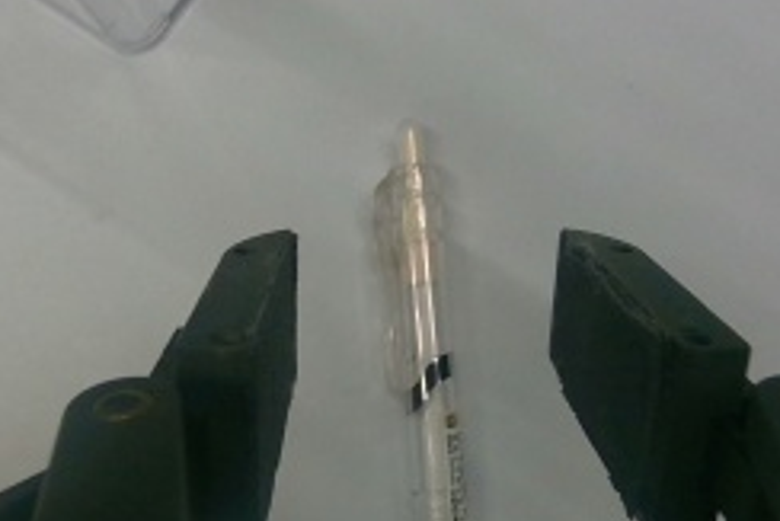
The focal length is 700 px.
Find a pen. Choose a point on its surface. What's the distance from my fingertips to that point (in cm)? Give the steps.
Where the fingertips would meet: pixel (418, 286), depth ≈ 11.2 cm
Pen: pixel (407, 215), depth ≈ 16.7 cm
Forward = object depth − fingertip depth = 16.7 − 11.2 = 5.5 cm
Right of the fingertips ≈ 0.2 cm
Down from the fingertips ≈ -1.4 cm
Straight-line distance = √(forward² + right² + down²) = √(5.5² + 0.2² + (-1.4)²) = 5.7 cm
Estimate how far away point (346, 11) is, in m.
0.175
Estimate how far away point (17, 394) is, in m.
0.161
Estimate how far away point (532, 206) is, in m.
0.167
